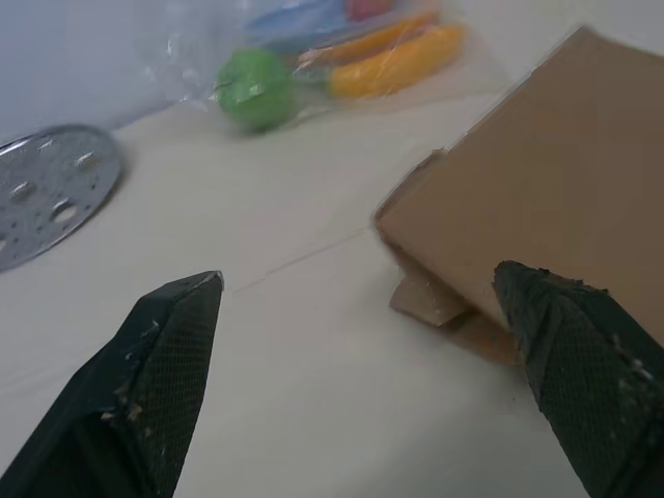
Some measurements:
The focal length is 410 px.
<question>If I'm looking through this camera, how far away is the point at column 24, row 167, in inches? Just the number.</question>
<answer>17.9</answer>
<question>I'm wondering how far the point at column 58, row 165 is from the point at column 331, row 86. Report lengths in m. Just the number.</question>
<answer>0.312</answer>
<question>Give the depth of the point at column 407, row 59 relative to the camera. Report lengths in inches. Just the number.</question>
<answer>15.5</answer>
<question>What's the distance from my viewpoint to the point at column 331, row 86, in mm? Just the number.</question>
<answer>398</answer>
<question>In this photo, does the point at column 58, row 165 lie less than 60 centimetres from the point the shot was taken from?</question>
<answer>Yes</answer>
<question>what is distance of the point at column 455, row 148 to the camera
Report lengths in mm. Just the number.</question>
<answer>179</answer>
